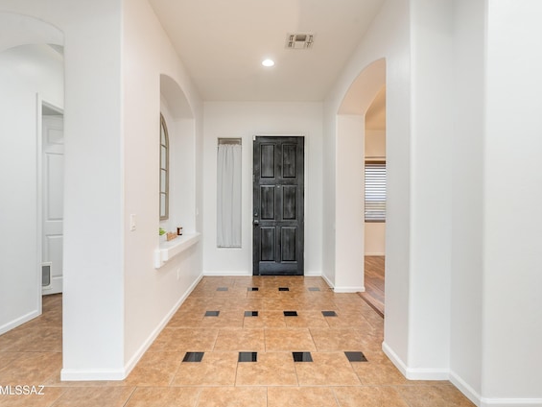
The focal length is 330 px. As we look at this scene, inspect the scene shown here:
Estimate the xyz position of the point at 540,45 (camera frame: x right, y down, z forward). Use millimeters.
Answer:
(1579, -924, 1941)

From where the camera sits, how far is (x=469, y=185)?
2.10 m

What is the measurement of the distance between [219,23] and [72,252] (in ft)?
7.97

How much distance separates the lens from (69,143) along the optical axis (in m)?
2.27

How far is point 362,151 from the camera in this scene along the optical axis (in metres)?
4.64

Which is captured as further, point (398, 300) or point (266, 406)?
point (398, 300)

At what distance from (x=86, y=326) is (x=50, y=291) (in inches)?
109

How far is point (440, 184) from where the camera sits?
2298 mm

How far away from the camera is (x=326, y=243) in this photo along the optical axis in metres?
5.30

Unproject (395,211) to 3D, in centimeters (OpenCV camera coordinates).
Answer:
(98, 6, 258)

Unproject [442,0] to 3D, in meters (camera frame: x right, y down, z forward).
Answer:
(1.21, -1.43, 2.32)

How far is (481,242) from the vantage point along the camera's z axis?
1979mm

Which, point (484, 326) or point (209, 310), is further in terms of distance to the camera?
point (209, 310)

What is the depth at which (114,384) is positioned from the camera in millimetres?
2208

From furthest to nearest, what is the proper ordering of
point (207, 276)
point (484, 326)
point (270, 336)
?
point (207, 276)
point (270, 336)
point (484, 326)

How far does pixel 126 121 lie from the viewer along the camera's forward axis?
7.68ft

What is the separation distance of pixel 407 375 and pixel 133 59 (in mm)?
3050

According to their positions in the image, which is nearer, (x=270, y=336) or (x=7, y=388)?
(x=7, y=388)

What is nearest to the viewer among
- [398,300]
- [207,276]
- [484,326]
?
[484,326]

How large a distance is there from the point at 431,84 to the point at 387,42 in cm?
74

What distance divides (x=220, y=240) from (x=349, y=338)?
3139 mm

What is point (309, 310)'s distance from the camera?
3812 millimetres

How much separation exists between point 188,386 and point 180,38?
325 cm
